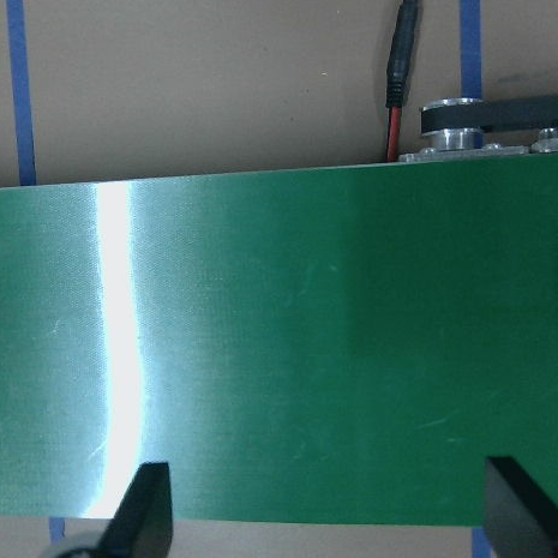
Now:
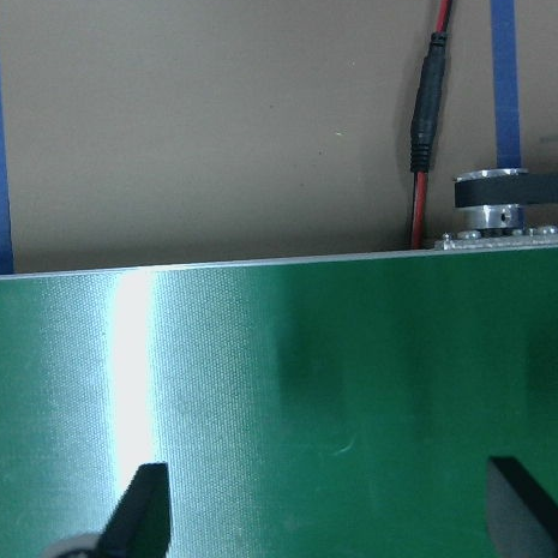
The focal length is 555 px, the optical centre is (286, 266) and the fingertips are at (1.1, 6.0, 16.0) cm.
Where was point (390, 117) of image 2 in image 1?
[369, 59]
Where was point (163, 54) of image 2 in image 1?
[172, 2]
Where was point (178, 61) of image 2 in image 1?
[185, 9]
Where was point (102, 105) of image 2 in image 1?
[117, 46]
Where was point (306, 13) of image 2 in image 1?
out of view
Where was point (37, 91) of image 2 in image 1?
[58, 34]
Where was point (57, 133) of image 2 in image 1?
[75, 72]
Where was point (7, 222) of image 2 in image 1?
[31, 153]
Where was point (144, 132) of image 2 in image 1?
[153, 71]
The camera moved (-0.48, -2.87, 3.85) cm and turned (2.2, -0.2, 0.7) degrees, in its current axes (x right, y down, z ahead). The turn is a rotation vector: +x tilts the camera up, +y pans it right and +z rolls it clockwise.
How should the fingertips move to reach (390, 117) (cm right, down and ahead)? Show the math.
In image 1: (369, 59)
Lens distortion: small
With the camera's turn undone = (369, 59) rotated by (-2.2, 0.2, -0.7) degrees = (367, 82)
Shift in y = 82 - 117 = -35 px
Pixels from centre = 82 - 266 = -184 px
Depth = (focal length · move down - pixels from centre · move ahead) / shift = (555 · (-2.87) - (-184) · 3.85) / (-35) = (-1592.85 - (-708.4)) / (-35) = -884.45 / (-35) = 25.3 cm
Right of the camera = (x - centre x) · depth / focal length = (390 - 286) · 25.3 / 555 = 4.7 cm
Down from the camera = (y - centre y) · depth / focal length = (117 - 266) · 25.3 / 555 = -6.8 cm
From the fingertips = (right, down, depth) - fingertips = (4.7, -6.8, 25.3) - (1.1, 6.0, 16.0) = (3.6, -12.8, 9.3) cm
If I closed now, would that point be between the fingertips? no
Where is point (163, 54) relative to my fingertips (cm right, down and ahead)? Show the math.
In image 1: (172, 2)
Lens distortion: small
With the camera's turn undone = (172, 2) rotated by (-2.2, 0.2, -0.7) degrees = (173, 29)
Shift in y = 29 - 54 = -25 px
Pixels from centre = 29 - 266 = -237 px
Depth = (focal length · move down - pixels from centre · move ahead) / shift = (555 · (-2.87) - (-237) · 3.85) / (-25) = (-1592.85 - (-912.45)) / (-25) = -680.4 / (-25) = 27.2 cm
Right of the camera = (x - centre x) · depth / focal length = (163 - 286) · 27.2 / 555 = -6.0 cm
Down from the camera = (y - centre y) · depth / focal length = (54 - 266) · 27.2 / 555 = -10.4 cm
From the fingertips = (right, down, depth) - fingertips = (-6.0, -10.4, 27.2) - (1.1, 6.0, 16.0) = (-7.1, -16.4, 11.2) cm
If I closed now, would that point be between the fingertips? no
